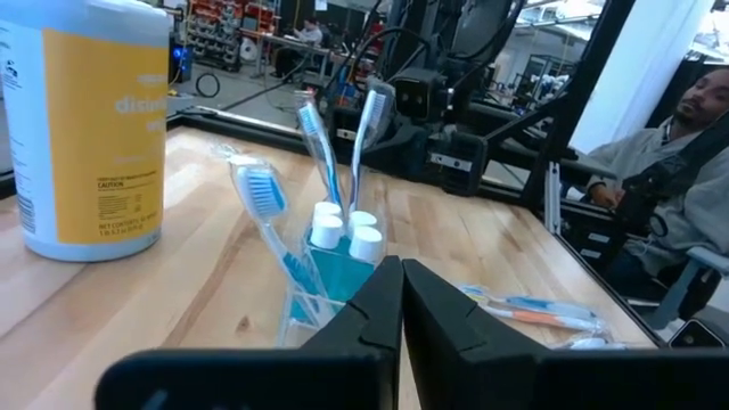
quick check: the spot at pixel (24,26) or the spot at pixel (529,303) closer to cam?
The spot at pixel (24,26).

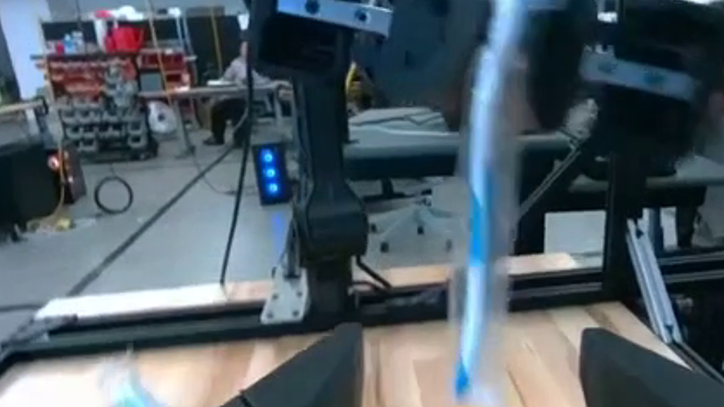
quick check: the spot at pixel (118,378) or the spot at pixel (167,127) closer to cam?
The spot at pixel (118,378).

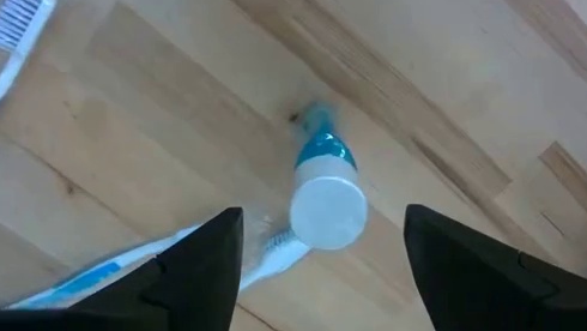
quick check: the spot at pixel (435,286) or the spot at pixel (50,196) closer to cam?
The spot at pixel (435,286).

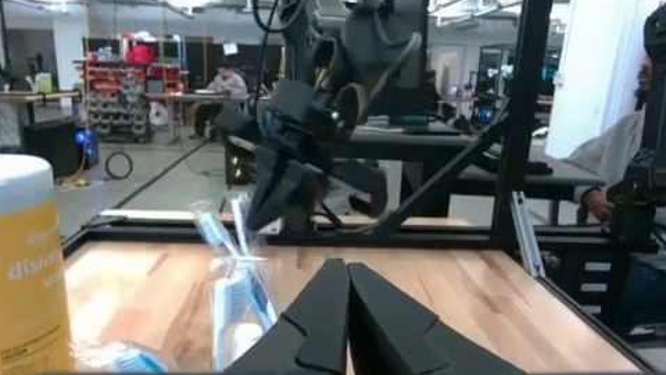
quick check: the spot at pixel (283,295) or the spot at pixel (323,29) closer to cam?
The spot at pixel (323,29).

